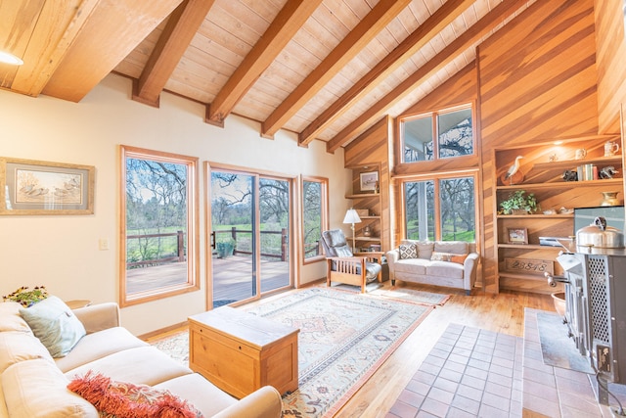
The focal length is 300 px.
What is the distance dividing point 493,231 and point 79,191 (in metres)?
5.58

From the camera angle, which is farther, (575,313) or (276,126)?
(276,126)

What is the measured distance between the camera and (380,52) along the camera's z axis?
4156 mm

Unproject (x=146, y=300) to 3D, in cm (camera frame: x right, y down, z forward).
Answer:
(-184, 100, 326)

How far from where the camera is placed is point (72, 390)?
1001 mm

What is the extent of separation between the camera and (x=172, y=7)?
1855 millimetres

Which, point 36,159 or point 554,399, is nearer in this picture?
point 554,399

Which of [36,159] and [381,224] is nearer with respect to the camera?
[36,159]

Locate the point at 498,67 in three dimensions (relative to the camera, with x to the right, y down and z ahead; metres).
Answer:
(3.02, -2.31, 4.82)

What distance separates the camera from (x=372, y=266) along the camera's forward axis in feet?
17.2

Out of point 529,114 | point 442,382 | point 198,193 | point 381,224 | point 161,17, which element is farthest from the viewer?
point 381,224

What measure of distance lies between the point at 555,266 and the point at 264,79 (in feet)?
17.3

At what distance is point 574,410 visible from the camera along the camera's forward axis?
74.8 inches

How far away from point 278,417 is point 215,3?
10.9ft

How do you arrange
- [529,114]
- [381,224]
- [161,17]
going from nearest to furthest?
[161,17]
[529,114]
[381,224]

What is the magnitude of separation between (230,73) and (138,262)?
248cm

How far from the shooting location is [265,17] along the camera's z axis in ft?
9.96

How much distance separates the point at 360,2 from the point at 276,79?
1357mm

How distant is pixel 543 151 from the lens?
185 inches

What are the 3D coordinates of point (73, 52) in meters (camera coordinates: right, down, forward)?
(-1.76, -1.15, 2.17)

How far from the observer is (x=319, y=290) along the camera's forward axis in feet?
16.6

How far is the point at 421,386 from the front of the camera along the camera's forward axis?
2246 mm

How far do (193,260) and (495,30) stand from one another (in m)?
5.84
